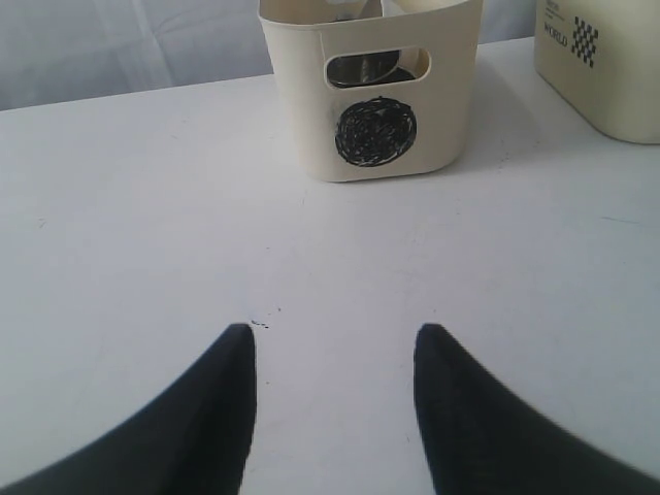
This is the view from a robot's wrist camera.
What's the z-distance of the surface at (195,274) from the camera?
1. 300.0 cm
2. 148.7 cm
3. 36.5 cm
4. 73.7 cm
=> 3.
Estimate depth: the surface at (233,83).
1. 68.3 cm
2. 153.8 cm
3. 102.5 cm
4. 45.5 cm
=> 1.
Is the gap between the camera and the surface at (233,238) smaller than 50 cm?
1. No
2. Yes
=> 2.
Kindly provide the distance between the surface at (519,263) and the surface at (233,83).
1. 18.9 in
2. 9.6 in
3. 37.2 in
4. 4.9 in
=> 1.
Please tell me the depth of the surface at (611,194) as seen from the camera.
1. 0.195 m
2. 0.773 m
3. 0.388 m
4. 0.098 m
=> 3.
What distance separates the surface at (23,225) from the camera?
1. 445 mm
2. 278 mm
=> 1.
